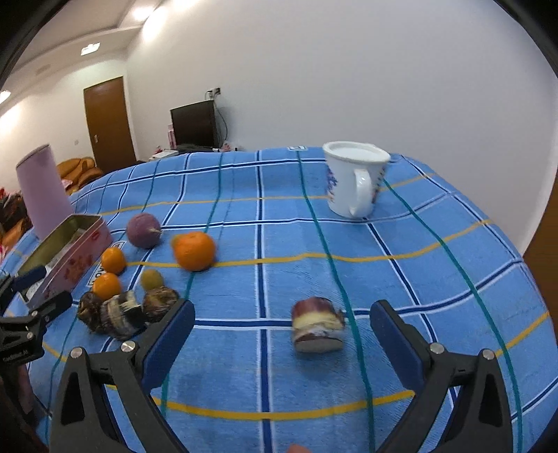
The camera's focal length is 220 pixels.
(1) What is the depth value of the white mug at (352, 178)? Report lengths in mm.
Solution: approximately 263 mm
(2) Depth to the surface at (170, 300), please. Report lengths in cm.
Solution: approximately 17.2 cm
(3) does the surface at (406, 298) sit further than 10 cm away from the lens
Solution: yes
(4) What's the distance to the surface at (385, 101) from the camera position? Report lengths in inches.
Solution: approximately 33.9 in
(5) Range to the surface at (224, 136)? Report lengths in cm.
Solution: approximately 170.6 cm
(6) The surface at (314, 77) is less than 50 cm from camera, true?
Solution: no
